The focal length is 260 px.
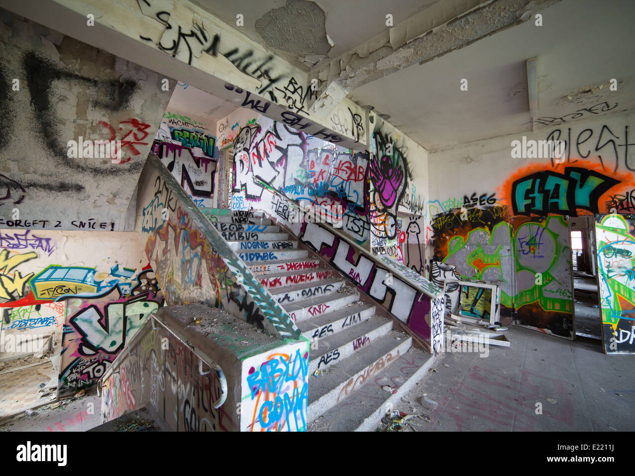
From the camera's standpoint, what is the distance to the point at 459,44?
2.63 m

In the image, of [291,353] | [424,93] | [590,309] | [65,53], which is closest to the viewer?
[291,353]

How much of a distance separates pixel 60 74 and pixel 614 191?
28.3 feet

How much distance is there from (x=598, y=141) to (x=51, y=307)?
557 inches

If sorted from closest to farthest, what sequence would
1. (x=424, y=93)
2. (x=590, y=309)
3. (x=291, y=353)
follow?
(x=291, y=353)
(x=424, y=93)
(x=590, y=309)

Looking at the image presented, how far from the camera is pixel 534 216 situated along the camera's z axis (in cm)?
565

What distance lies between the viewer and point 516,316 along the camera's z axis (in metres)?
5.91

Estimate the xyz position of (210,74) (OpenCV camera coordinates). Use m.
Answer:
(-1.06, -1.61, 2.52)

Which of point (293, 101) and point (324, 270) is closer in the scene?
point (293, 101)

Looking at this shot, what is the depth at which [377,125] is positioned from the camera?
5.01m

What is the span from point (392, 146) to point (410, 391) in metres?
4.51

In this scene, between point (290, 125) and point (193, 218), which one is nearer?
point (193, 218)

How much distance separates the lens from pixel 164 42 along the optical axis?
7.35 feet

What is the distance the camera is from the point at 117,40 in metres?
2.07

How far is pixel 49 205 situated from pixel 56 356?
281 inches

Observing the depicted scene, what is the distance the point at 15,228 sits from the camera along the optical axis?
142 inches

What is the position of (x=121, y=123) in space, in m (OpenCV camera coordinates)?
(-2.54, -1.48, 3.31)

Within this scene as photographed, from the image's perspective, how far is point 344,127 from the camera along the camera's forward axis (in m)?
4.22

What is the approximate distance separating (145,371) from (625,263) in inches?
309

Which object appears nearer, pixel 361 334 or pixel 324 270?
pixel 361 334

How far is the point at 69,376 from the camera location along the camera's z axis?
5153 mm

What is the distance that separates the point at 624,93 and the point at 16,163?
871cm

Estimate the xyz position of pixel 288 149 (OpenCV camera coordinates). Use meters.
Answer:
(-0.79, -2.35, 6.83)
